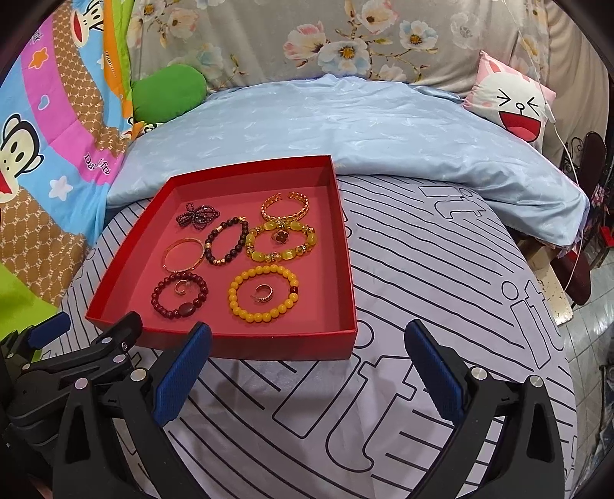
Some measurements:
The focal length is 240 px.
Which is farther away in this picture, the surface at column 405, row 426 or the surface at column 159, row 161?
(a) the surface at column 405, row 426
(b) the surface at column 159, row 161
b
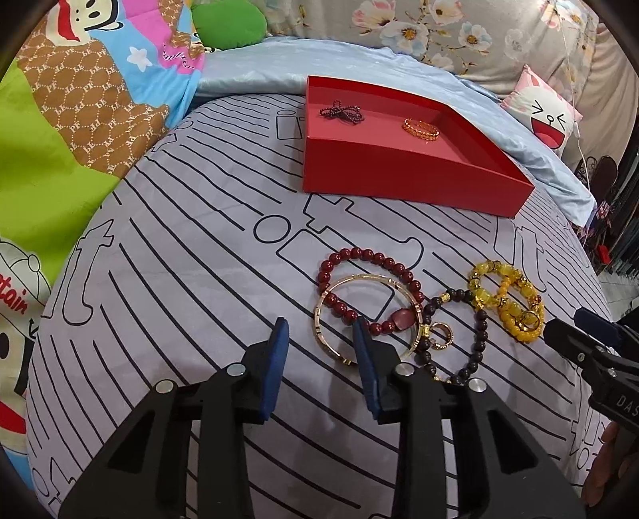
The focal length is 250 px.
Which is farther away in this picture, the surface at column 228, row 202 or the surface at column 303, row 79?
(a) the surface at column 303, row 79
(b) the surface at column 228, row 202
a
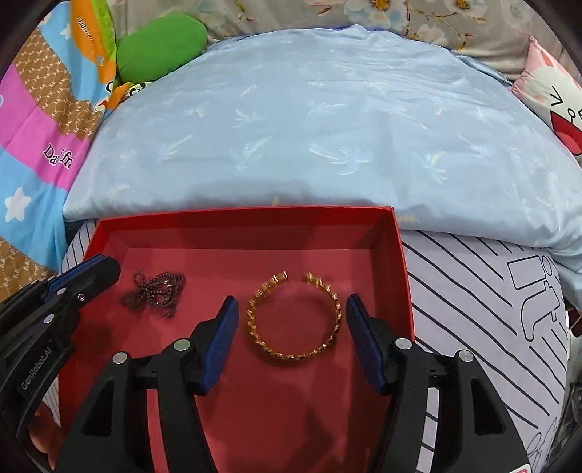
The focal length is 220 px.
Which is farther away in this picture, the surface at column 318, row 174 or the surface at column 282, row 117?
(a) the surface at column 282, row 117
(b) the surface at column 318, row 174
a
